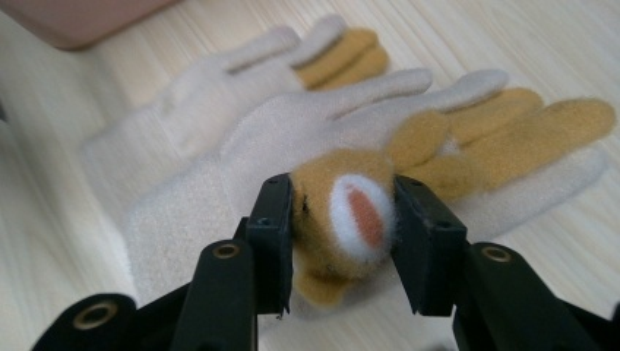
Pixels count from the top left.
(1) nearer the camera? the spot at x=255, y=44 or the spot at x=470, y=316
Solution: the spot at x=470, y=316
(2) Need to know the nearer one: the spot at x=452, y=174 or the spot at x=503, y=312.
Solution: the spot at x=503, y=312
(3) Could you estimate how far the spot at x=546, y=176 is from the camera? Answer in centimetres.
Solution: 10.5cm
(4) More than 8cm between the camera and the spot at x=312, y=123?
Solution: yes
